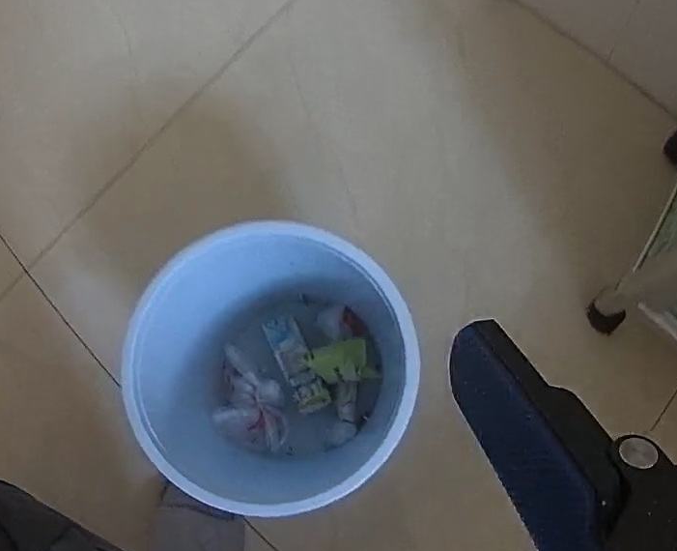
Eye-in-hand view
Operator: Looking at this photo, what's the depth of the surface at (583, 175)?
Robot: 77.0 centimeters
Operator: What's the distance to the surface at (261, 385) from the camera position?
Robot: 64.3 centimeters
Operator: Verify: the surface at (227, 339) has smaller depth from the camera than the surface at (212, 115). Reply YES or NO.
Robot: YES
Operator: Find the depth of the surface at (390, 52).
Robot: 81.4 centimeters
